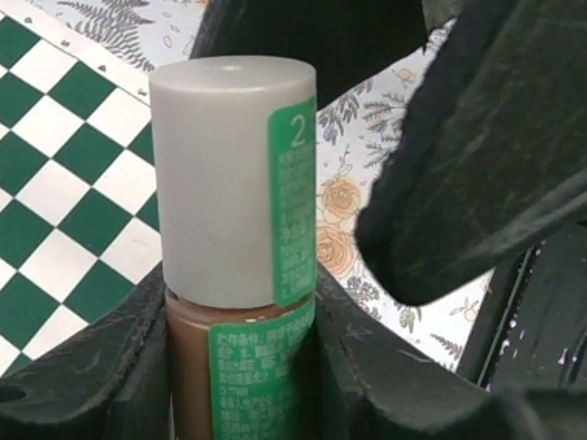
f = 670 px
Where along the depth axis is pixel [127, 237], counting from the camera?
Options: 81.8cm | 153.0cm | 43.7cm
43.7cm
Where along the depth axis is pixel [333, 318], counting from the camera?
Options: 4.7cm | 7.0cm | 3.1cm | 10.6cm
10.6cm
Where along the depth axis is pixel [440, 141], counting from the camera?
Options: 3.9cm | 6.2cm
6.2cm
Where along the depth axis is pixel [558, 149], counting from the camera?
Options: 4.7cm | 7.1cm
7.1cm
Where along the depth axis is pixel [576, 372], counting from the camera?
Options: 24.6cm | 43.9cm | 78.5cm
43.9cm
Where along the depth axis is pixel [567, 112], counting from the camera?
Options: 2.2cm | 3.9cm | 1.3cm | 6.9cm
6.9cm
Estimate how far from the lens pixel [248, 169] is.
Options: 8.5cm | 11.9cm
8.5cm
